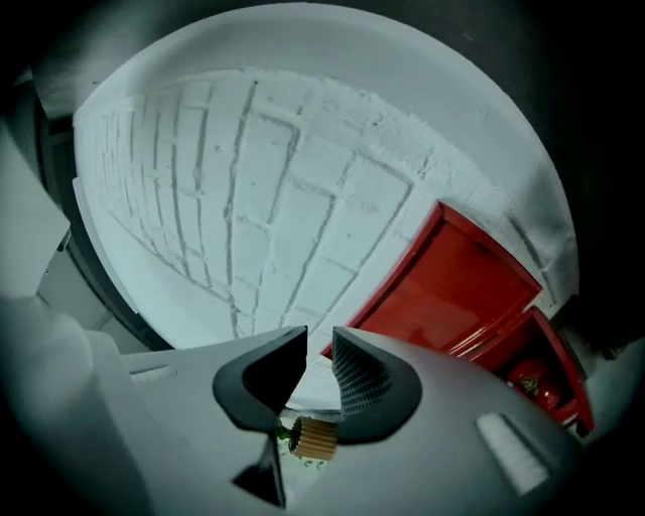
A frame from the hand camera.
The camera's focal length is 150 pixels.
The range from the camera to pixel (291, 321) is 26.4 centimeters.
